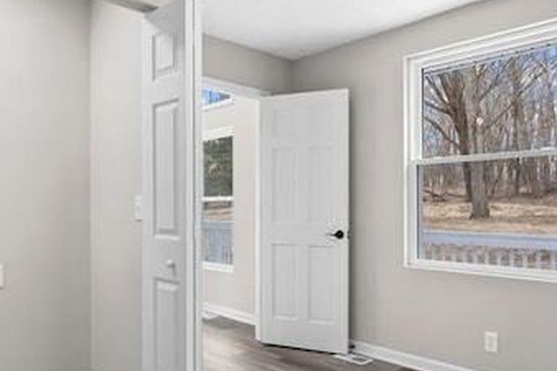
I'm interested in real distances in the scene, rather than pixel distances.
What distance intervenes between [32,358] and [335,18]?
302cm

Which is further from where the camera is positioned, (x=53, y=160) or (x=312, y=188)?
(x=312, y=188)

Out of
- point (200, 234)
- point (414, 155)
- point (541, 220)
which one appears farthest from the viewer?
point (414, 155)

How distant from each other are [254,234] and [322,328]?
1.33 metres

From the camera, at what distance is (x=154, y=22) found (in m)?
2.50

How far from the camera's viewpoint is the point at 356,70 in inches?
161

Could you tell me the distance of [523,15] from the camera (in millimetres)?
2989

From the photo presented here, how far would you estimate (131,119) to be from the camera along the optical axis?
3.01 meters

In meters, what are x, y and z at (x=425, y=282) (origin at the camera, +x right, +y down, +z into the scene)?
(1.09, 0.71, 3.55)

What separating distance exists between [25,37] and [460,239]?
125 inches

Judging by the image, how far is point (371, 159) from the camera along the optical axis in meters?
3.95

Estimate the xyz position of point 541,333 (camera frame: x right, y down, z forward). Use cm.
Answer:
(162, 91, 290)

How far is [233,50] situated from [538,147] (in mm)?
2567

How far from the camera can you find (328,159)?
4102 millimetres

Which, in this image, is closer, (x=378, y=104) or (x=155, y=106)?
(x=155, y=106)

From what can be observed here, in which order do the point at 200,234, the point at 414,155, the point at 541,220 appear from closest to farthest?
the point at 200,234 < the point at 541,220 < the point at 414,155

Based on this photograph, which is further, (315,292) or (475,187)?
(315,292)

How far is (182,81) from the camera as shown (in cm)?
234

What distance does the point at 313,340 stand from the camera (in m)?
4.11

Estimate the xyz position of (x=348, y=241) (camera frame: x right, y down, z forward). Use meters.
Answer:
(0.59, 0.46, 4.07)

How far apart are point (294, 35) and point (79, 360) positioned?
2.82 metres

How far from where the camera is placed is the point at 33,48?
3.25m

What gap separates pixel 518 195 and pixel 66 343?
3.08m
